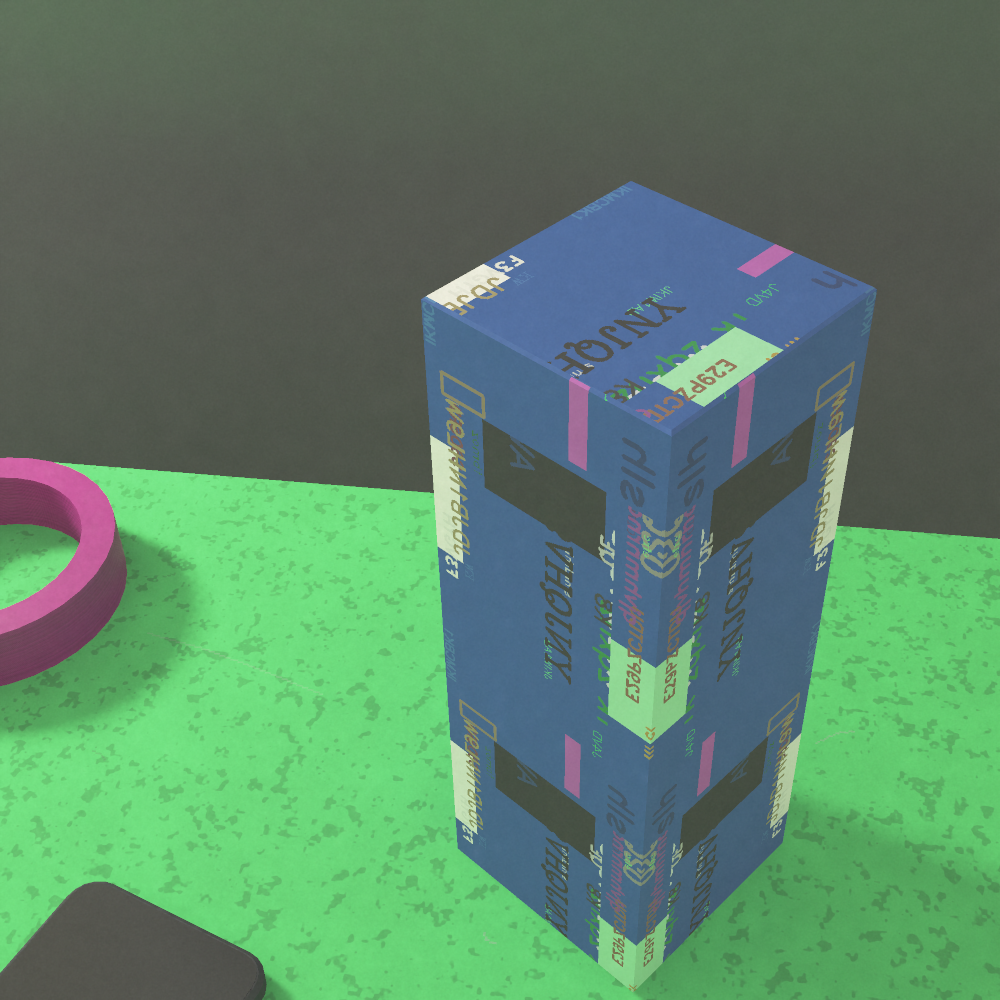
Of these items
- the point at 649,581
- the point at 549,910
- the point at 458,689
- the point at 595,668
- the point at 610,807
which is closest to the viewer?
the point at 649,581

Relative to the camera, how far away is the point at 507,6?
2.248 feet

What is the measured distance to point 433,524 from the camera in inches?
22.95

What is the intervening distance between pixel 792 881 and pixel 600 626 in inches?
6.12

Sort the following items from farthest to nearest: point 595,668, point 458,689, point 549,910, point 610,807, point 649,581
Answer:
point 549,910 > point 458,689 > point 610,807 > point 595,668 > point 649,581

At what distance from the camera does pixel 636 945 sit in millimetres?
412

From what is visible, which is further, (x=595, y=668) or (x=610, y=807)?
(x=610, y=807)

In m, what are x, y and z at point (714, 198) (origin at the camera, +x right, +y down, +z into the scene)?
(0.106, -0.148, 0.734)

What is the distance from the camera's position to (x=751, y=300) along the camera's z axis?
328 millimetres

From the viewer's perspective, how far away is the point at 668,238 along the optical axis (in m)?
0.348

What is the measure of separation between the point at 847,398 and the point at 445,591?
0.378 ft

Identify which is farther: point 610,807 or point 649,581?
point 610,807

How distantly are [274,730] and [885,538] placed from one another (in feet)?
0.794

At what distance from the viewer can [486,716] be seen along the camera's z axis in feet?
1.342

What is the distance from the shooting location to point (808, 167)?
716 mm

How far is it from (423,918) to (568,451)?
191 millimetres

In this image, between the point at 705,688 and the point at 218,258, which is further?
the point at 218,258

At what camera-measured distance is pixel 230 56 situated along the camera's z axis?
722 mm

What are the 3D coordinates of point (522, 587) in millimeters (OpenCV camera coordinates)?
(5, 21, 362)

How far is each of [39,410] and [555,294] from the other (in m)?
0.630

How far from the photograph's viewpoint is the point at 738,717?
38.9 centimetres

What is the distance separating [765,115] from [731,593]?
0.412 metres

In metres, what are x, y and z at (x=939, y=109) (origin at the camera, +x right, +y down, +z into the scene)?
(0.203, -0.180, 0.687)
